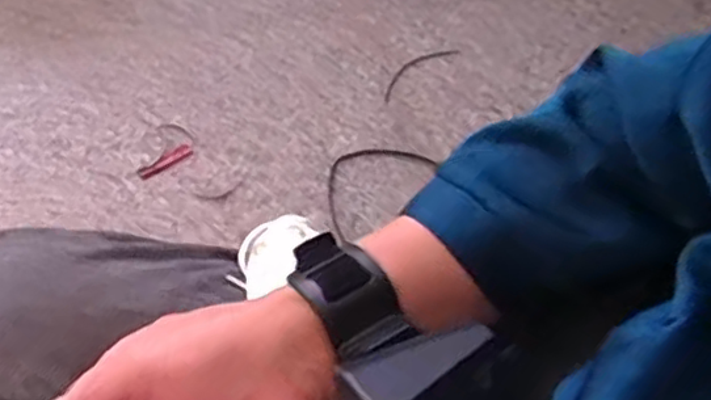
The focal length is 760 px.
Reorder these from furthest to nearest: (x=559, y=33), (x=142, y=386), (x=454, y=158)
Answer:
(x=559, y=33) > (x=454, y=158) > (x=142, y=386)

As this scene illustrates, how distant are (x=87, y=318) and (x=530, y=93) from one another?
78.6cm

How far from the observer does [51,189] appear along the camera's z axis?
2.849 feet

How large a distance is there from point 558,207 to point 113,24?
2.540 feet

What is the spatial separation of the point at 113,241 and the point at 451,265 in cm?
19.7

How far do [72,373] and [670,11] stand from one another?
1004 millimetres

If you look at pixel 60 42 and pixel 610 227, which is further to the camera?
pixel 60 42

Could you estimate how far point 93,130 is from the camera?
0.906 metres

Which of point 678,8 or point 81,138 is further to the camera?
point 678,8

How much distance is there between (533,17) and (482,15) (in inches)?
2.91

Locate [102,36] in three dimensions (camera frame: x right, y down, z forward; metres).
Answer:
(-0.332, -0.216, 0.954)

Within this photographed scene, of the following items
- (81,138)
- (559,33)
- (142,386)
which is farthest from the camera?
(559,33)

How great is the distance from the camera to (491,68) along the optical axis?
1.049 metres

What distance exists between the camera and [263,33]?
100.4 centimetres

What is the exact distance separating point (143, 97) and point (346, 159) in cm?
26.9

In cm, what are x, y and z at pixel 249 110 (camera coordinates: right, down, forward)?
(-13.6, -11.4, 95.9)

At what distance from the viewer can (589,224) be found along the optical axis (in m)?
0.346

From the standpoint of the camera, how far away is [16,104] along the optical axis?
899 mm

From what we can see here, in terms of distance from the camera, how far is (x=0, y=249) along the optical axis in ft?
1.298

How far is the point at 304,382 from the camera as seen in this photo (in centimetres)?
32.5

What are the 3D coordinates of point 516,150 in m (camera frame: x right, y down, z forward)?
(0.068, -0.022, 0.353)

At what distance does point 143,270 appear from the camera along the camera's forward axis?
16.36 inches

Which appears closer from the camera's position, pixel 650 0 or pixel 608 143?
pixel 608 143
